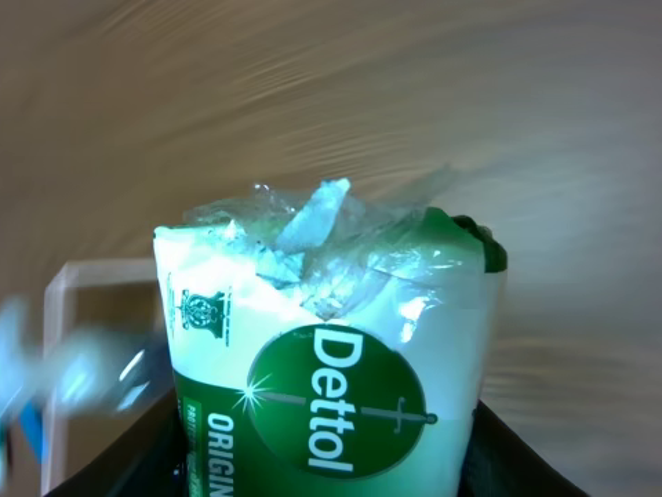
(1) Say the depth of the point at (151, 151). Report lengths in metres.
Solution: 0.432 m
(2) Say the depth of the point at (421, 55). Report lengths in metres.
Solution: 0.332 m
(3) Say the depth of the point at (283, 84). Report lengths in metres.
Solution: 0.378 m
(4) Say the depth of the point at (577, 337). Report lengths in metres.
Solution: 0.275 m
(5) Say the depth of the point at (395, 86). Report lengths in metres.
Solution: 0.338 m
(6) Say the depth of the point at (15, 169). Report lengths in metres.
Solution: 0.516 m
